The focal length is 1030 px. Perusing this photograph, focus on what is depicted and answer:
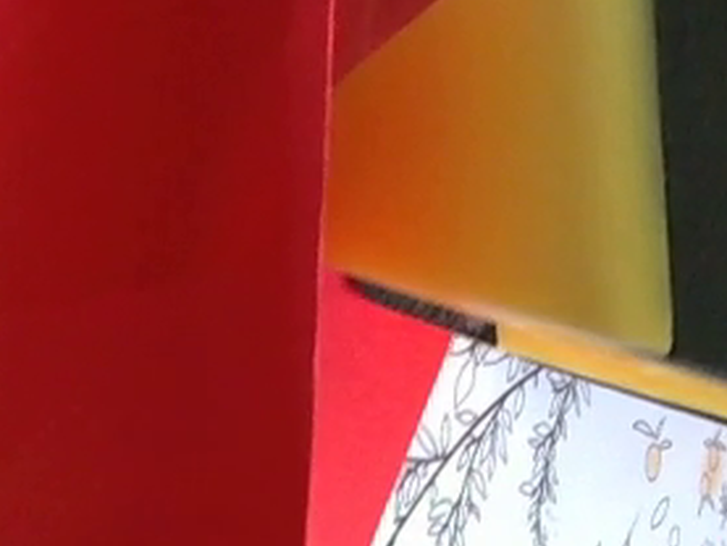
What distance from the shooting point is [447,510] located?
0.154 m

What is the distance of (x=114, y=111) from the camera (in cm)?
10.1

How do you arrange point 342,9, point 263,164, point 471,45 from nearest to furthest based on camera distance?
point 471,45 < point 263,164 < point 342,9

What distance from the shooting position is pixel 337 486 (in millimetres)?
132

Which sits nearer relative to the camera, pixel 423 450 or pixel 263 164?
pixel 263 164

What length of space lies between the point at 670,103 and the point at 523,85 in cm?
1.2

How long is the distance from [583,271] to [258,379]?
39 mm

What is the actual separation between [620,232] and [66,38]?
0.057m

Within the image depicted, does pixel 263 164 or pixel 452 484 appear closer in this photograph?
pixel 263 164

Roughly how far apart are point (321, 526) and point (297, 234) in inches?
1.81

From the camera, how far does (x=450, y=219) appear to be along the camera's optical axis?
0.276 feet

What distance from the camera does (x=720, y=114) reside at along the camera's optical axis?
71mm

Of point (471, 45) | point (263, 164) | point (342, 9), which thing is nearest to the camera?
point (471, 45)

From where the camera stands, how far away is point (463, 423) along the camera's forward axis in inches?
6.26

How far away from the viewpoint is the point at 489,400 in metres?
0.166

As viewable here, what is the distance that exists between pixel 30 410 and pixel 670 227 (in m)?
0.058

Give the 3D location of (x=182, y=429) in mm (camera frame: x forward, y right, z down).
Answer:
(98, -18, 15)

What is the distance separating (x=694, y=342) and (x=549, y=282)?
1.1cm

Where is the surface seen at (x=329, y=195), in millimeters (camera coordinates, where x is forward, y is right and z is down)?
(96, -3, -7)

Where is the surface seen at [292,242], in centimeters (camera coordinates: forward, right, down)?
(10.2, -0.7, -0.3)

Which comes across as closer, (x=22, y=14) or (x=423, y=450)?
(x=22, y=14)

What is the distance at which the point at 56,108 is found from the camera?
97 millimetres

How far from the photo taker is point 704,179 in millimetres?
71
